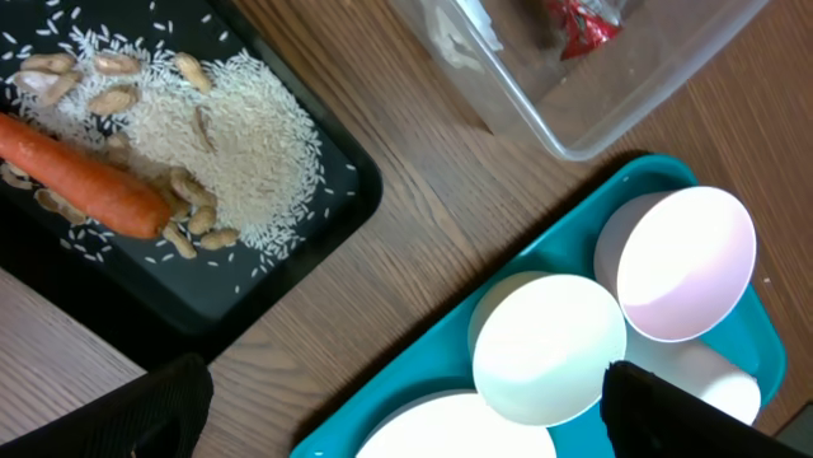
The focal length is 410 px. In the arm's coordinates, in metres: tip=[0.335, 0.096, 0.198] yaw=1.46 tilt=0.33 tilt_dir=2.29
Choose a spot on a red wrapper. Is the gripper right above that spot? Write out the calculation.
Red wrapper: pixel (588, 20)
Where the gripper would land: (341, 219)
Offset right in the image ≈ 0.137 m
Offset up in the image ≈ 0.122 m
Image right, in the arm's axes = (cos(yaw), sin(yaw)) = (cos(1.46), sin(1.46)) = (0.111, 0.994)
Image up, in the arm's axes = (-sin(yaw), cos(yaw)) = (-0.994, 0.111)
Move = offset right · image right + offset up · image up = 0.137 · (0.111, 0.994) + 0.122 · (-0.994, 0.111) = (-0.106, 0.150) m
Target = tip + move = (0.335, 0.096) + (-0.106, 0.150) = (0.229, 0.246) m
Distance to move = √((-0.106)² + 0.150²) = 0.184 m
Lined up (within 0.02 m)? 0.184 ≥ 0.02, so no
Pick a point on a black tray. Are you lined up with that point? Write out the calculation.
Black tray: pixel (165, 309)
Where the gripper would land: (341, 219)
Offset right in the image ≈ -0.119 m
Offset up in the image ≈ -0.060 m
Image right, in the arm's axes = (cos(yaw), sin(yaw)) = (cos(1.46), sin(1.46)) = (0.111, 0.994)
Image up, in the arm's axes = (-sin(yaw), cos(yaw)) = (-0.994, 0.111)
Move = offset right · image right + offset up · image up = -0.119 · (0.111, 0.994) + (-0.060) · (-0.994, 0.111) = (0.046, -0.125) m
Target = tip + move = (0.335, 0.096) + (0.046, -0.125) = (0.381, -0.029) m
Distance to move = √(0.046² + (-0.125)²) = 0.133 m
Lined up (within 0.02 m)? 0.133 ≥ 0.02, so no
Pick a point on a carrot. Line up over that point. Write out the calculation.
Carrot: pixel (117, 199)
Where the gripper would land: (341, 219)
Offset right in the image ≈ -0.124 m
Offset up in the image ≈ 0.020 m
Image right, in the arm's axes = (cos(yaw), sin(yaw)) = (cos(1.46), sin(1.46)) = (0.111, 0.994)
Image up, in the arm's axes = (-sin(yaw), cos(yaw)) = (-0.994, 0.111)
Move = offset right · image right + offset up · image up = -0.124 · (0.111, 0.994) + 0.020 · (-0.994, 0.111) = (-0.034, -0.121) m
Target = tip + move = (0.335, 0.096) + (-0.034, -0.121) = (0.301, -0.025) m
Distance to move = √((-0.034)² + (-0.121)²) = 0.126 m
Lined up before moving (within 0.02 m)? 0.126 ≥ 0.02, so no
